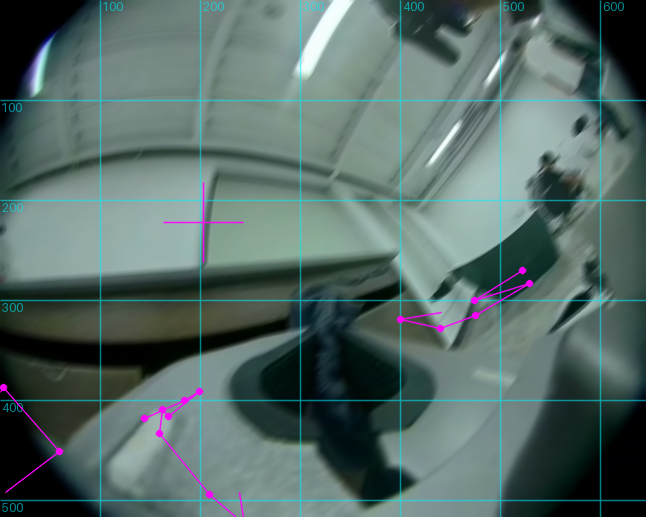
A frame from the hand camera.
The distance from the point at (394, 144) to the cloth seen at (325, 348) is 3.3 meters.
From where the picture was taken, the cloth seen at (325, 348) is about 0.1 meters away.
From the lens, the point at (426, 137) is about 2.3 meters away.
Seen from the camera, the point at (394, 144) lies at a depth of 2.3 meters.
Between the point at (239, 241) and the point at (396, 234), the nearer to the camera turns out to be the point at (239, 241).
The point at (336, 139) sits 2.0 meters from the camera.
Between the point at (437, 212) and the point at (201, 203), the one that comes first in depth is the point at (201, 203).
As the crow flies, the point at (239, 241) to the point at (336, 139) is 2.0 meters.
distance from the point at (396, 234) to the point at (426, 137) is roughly 2.2 meters
